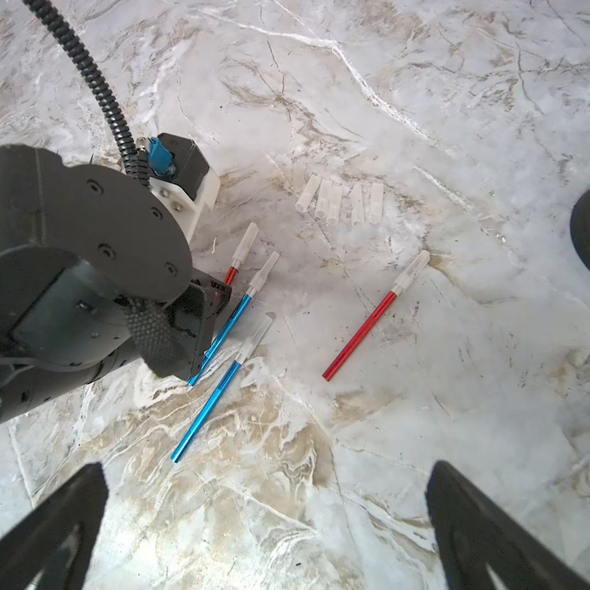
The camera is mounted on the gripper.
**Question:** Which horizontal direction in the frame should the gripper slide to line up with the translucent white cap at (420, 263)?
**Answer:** right

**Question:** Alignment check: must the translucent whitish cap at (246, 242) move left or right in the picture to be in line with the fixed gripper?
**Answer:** right

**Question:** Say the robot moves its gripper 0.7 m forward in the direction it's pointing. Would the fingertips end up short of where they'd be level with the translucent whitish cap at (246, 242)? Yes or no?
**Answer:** no

